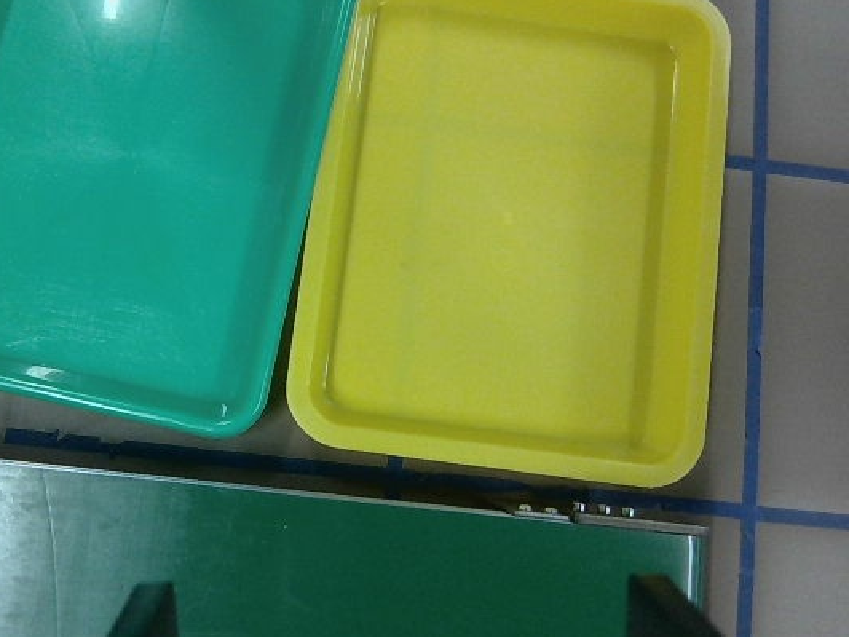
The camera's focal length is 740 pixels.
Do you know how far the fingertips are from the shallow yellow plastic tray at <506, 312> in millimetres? 350 mm
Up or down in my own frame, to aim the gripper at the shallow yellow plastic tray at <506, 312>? up
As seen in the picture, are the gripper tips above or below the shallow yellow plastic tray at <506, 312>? below
